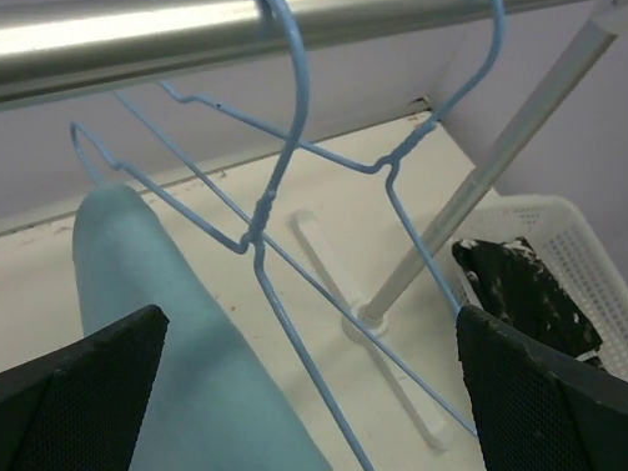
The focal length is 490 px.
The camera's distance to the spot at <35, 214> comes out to 63.2 centimeters.
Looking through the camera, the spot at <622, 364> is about 68.7 centimeters away.
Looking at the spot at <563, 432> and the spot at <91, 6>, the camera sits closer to the spot at <563, 432>.
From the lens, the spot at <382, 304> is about 59.4 centimeters away.
